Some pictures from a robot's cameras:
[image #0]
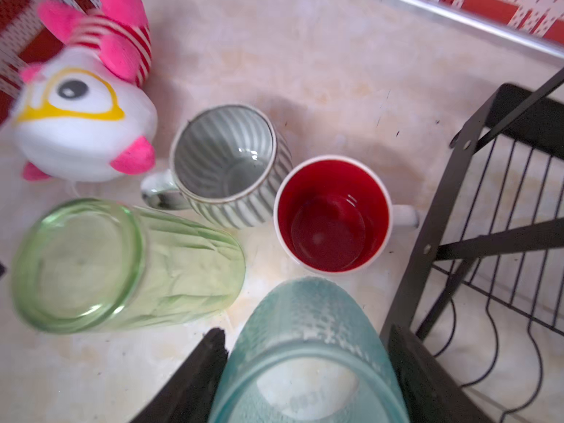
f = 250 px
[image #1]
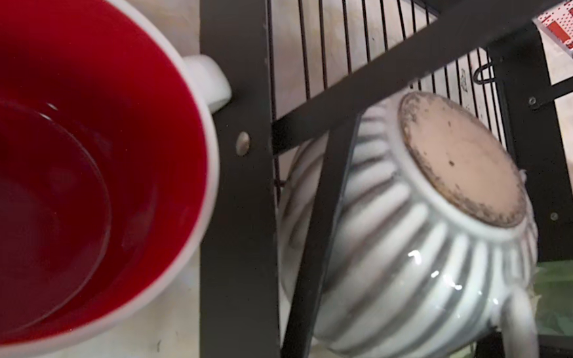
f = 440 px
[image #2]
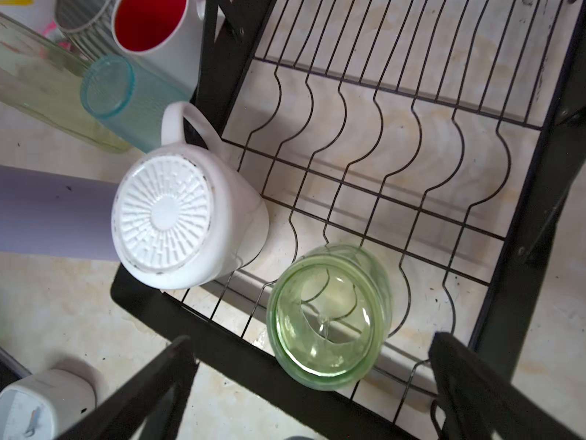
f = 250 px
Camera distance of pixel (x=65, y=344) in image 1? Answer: about 0.101 metres
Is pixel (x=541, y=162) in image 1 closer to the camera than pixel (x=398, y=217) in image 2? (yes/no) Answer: no
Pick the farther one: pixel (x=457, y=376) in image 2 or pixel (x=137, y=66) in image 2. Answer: pixel (x=137, y=66) in image 2
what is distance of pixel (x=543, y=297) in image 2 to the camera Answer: about 0.190 metres
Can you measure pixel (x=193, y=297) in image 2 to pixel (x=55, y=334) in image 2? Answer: about 0.214 metres
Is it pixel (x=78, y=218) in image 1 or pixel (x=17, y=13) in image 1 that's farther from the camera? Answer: pixel (x=78, y=218) in image 1
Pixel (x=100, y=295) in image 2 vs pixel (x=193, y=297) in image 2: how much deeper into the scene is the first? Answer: about 0.060 metres
